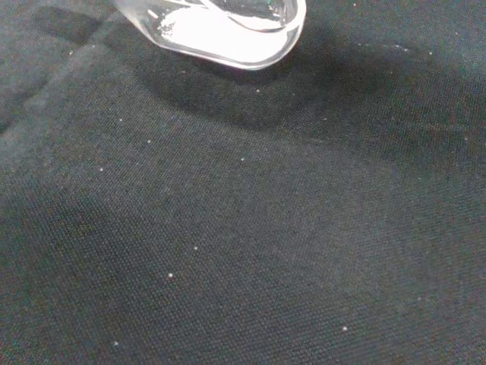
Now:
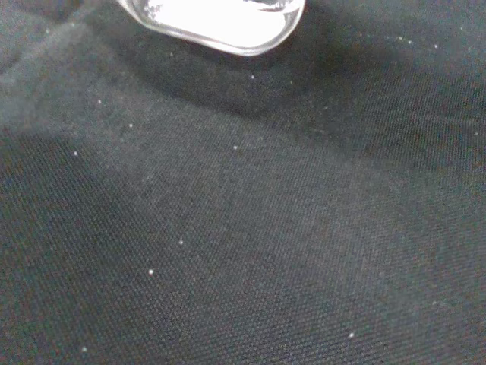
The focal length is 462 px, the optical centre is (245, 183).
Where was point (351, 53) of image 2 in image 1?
[350, 63]
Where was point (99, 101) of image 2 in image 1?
[120, 119]
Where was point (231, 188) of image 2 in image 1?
[239, 198]
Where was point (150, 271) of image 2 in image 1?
[170, 275]
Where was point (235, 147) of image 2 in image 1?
[242, 159]
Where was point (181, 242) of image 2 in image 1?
[195, 247]
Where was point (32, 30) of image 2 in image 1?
[57, 53]
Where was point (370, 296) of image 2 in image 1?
[363, 293]
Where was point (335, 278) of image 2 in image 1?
[331, 278]
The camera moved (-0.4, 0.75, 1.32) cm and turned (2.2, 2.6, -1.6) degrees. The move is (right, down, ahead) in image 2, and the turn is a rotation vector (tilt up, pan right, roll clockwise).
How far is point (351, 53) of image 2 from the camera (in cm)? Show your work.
Match in image 1: (350, 63)
Lens distortion: small
Without the rotation = (350, 63) rotated by (-2.2, -2.6, 1.6) degrees = (330, 85)
Disparity in y = 85 - 53 = 32 px
Pixels from centre = 85 - 183 = -98 px
Depth = (focal length · move down - pixels from centre · move ahead) / disparity = (462 · 0.75 - (-98) · 1.32) / 32 = (346.5 - (-129.36)) / 32 = 475.86 / 32 = 14.9 cm
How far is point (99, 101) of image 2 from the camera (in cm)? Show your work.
Match in image 1: (120, 119)
Lens distortion: small
Without the rotation = (120, 119) rotated by (-2.2, -2.6, 1.6) degrees = (99, 132)
Disparity in y = 132 - 101 = 31 px
Pixels from centre = 132 - 183 = -51 px
Depth = (focal length · move down - pixels from centre · move ahead) / disparity = (462 · 0.75 - (-51) · 1.32) / 31 = (346.5 - (-67.32)) / 31 = 413.82 / 31 = 13.3 cm
